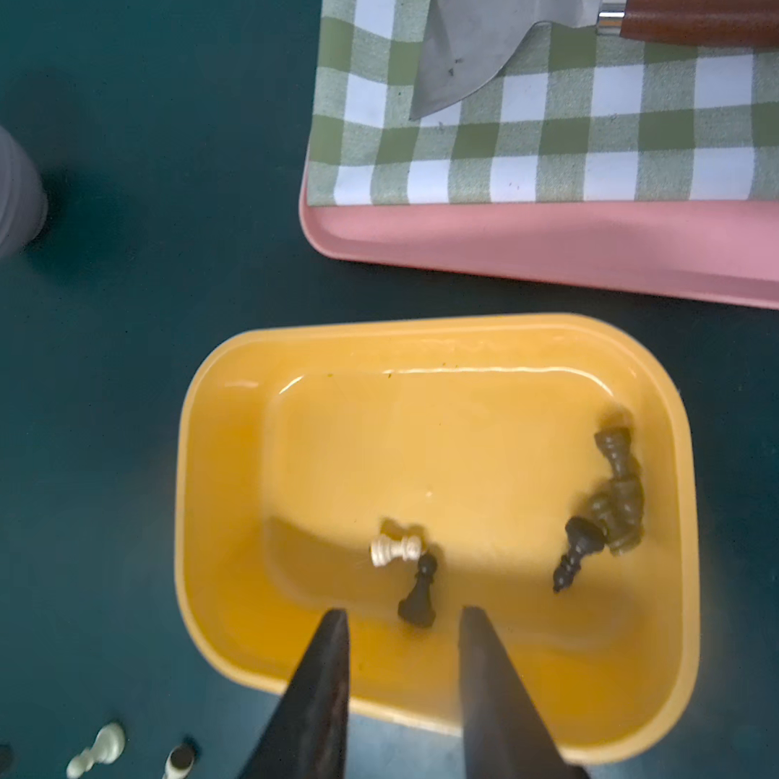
Counting pixel columns from the left edge, does the pink tray near 609,255 come after the middle column?
Answer: Yes
From the middle of the image, which direction, left or right, should a sideways sweep go so that it meets the storage box near 204,510 on its way to the border?
Answer: Left
In an upside-down mirrored copy of this picture, flipped only top to bottom, which half holds the part of the pink tray near 609,255: right or left?
Answer: Right
